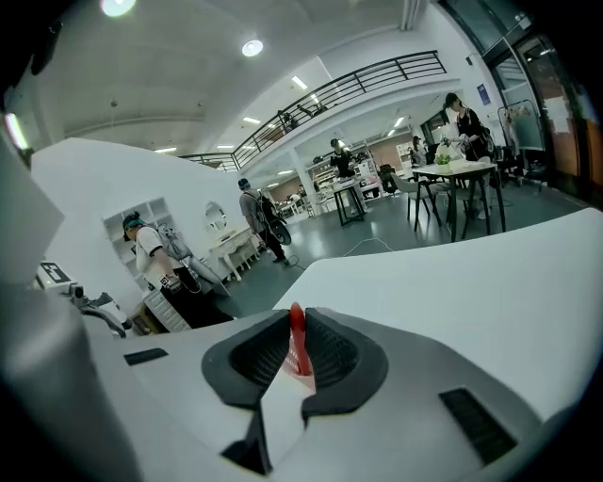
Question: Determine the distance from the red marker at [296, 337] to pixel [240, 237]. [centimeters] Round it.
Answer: 292 cm

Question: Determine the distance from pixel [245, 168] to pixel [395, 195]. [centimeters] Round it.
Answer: 490 cm

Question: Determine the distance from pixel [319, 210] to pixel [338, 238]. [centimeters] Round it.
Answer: 232 cm

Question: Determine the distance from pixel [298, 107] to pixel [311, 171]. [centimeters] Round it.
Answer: 214 cm

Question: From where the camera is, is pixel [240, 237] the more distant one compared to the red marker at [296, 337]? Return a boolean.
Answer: true

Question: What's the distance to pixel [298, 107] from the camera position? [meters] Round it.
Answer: 3.55 m

